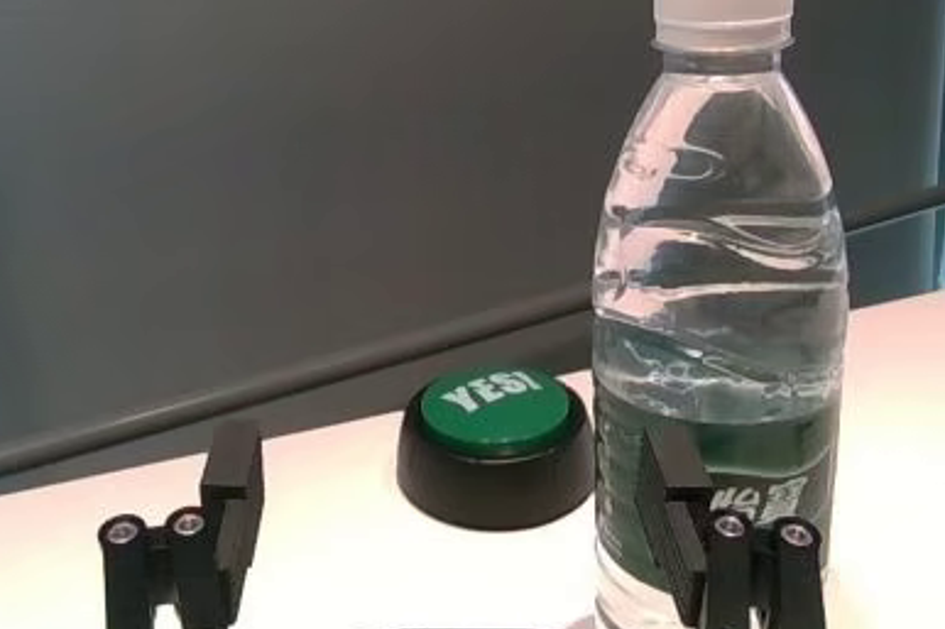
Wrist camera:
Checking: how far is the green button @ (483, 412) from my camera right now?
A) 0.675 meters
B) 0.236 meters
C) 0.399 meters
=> C)
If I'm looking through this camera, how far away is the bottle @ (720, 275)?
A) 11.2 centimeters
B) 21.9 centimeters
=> B)
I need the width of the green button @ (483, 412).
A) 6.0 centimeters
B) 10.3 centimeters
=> A)
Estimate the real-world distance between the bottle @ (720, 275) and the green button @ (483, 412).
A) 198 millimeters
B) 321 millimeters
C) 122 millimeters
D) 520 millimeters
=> A)
